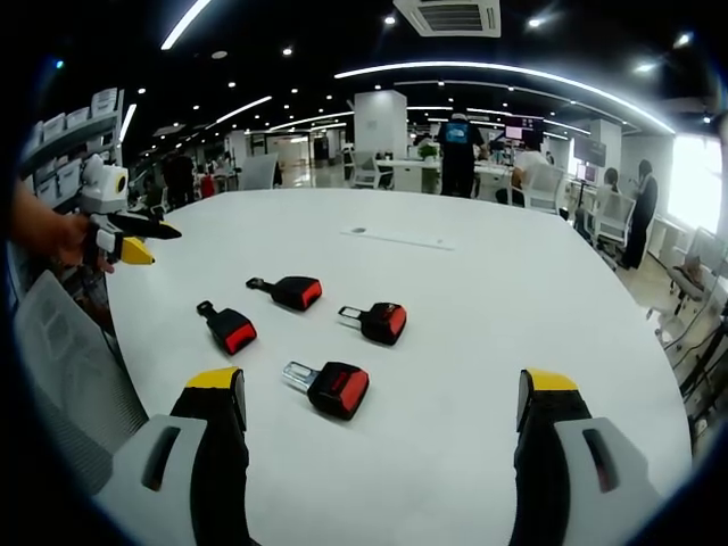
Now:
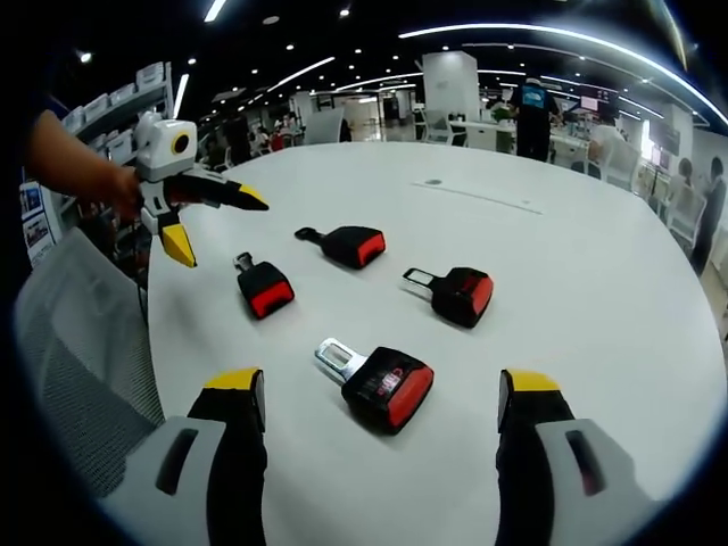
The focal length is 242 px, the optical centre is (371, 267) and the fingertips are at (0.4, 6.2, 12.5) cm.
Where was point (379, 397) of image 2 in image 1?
[334, 392]
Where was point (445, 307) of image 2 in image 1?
[371, 332]
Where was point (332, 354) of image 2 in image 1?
[294, 373]
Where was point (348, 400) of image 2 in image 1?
[312, 400]
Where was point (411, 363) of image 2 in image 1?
[351, 369]
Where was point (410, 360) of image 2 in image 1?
[350, 367]
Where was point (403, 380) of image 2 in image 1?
[348, 379]
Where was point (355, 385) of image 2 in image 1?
[315, 388]
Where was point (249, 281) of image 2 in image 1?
[218, 325]
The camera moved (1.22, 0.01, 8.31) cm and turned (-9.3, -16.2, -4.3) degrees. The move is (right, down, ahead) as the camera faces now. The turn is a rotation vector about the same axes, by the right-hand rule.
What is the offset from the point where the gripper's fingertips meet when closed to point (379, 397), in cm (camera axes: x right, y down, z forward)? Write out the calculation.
Match in image 1: (334, 392)
Lens distortion: small
With the camera's turn undone = (334, 392) rotated by (9.3, 16.2, 4.3) degrees = (396, 345)
Disparity in y = 345 - 397 = -52 px
Pixels from centre = 345 - 267 = 78 px
Depth = (focal length * move down - pixels from centre * move ahead) / disparity = (242 * 0.01 - 78 * 8.31) / (-52) = (2.42 - 648.18) / (-52) = -645.76 / (-52) = 12.4 cm
Right of the camera ≈ 0.5 cm
Down from the camera ≈ 7.5 cm
From the fingertips = (right, down, depth) - fingertips = (0.5, 7.5, 12.4) - (0.4, 6.2, 12.5) = (0.1, 1.3, -0.1) cm
Between the fingers? maybe
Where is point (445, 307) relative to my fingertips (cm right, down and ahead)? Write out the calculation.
Match in image 1: (371, 332)
Lens distortion: too large to triangulate
Depth ≈ 21.0 cm
Right of the camera ≈ 6.7 cm
Down from the camera ≈ 3.6 cm
From the fingertips = (right, down, depth) - fingertips = (6.7, 3.6, 21.0) - (0.4, 6.2, 12.5) = (6.3, -2.6, 8.5) cm
Between the fingers? no
